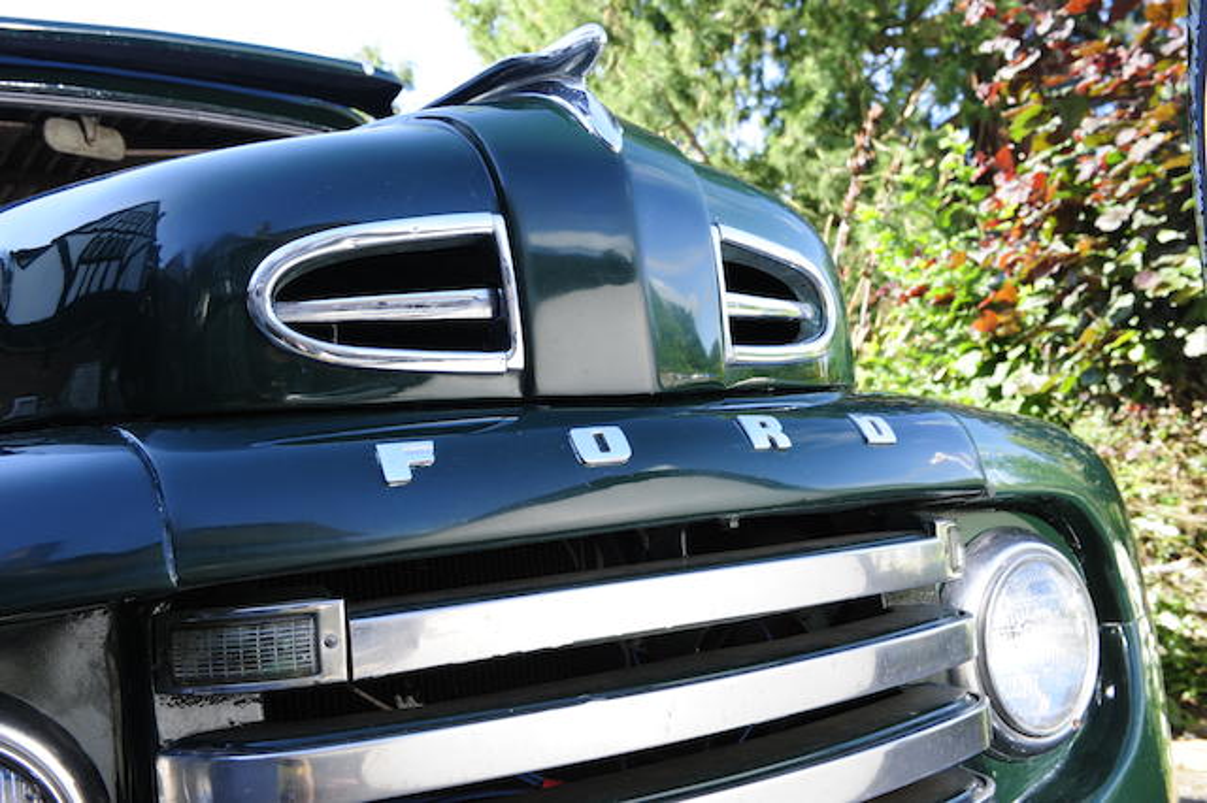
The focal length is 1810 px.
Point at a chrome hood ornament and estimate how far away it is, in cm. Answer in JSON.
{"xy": [547, 81], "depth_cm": 173.2}
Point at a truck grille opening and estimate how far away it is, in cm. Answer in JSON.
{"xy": [396, 296], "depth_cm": 146.3}
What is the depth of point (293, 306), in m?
1.429
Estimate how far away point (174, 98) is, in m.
2.206
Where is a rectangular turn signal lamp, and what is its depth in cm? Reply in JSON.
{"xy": [251, 647], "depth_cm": 124.8}
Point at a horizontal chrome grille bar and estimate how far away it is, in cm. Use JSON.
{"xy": [640, 604], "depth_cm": 133.3}
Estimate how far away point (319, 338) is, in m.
1.444
